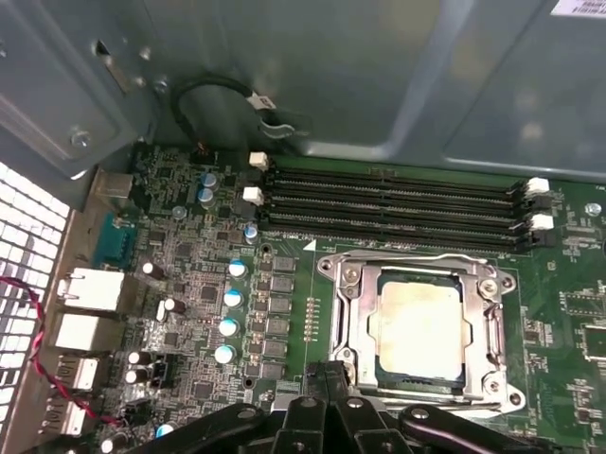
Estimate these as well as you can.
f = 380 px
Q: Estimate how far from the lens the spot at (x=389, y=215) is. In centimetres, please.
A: Approximately 20.3 cm.
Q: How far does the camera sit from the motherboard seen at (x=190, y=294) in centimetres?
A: Approximately 19.0 cm.
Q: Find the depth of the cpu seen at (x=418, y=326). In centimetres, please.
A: Approximately 17.9 cm.
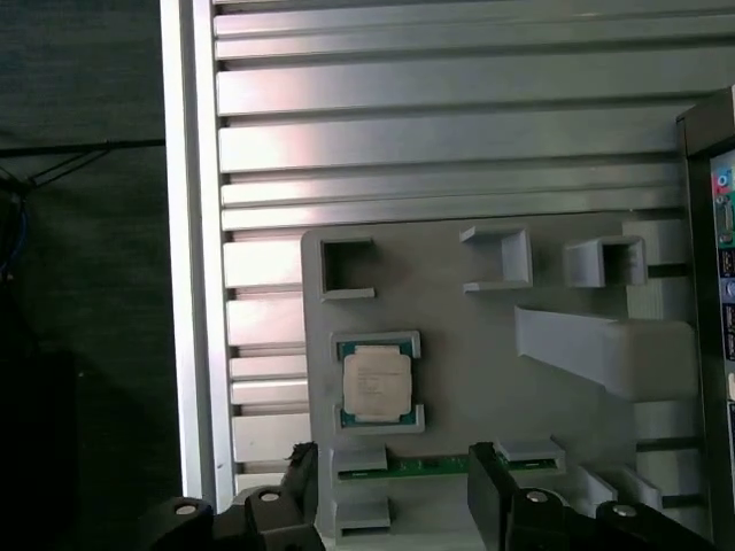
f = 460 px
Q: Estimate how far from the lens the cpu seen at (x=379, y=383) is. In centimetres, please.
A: Approximately 28.9 cm.
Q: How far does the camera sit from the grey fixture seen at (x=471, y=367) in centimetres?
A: Approximately 30.5 cm.
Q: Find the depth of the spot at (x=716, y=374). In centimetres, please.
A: Approximately 29.3 cm.
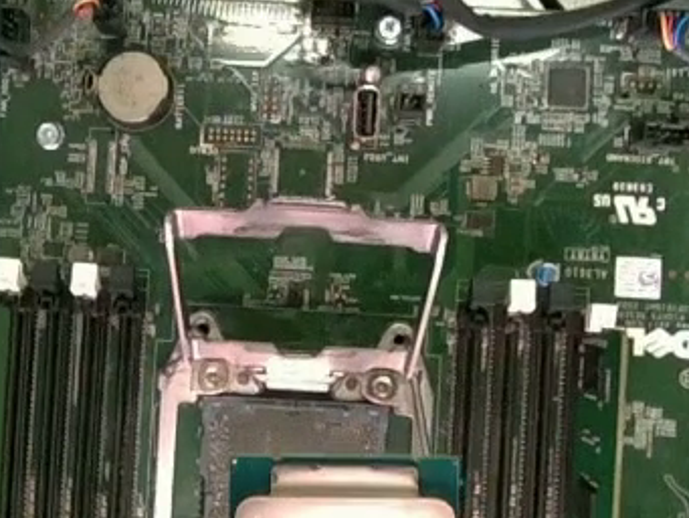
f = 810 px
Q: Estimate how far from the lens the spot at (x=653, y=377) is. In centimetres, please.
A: Approximately 23.1 cm.
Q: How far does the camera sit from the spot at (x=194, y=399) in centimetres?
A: Approximately 22.0 cm.
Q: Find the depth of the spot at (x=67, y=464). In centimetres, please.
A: Approximately 21.9 cm.
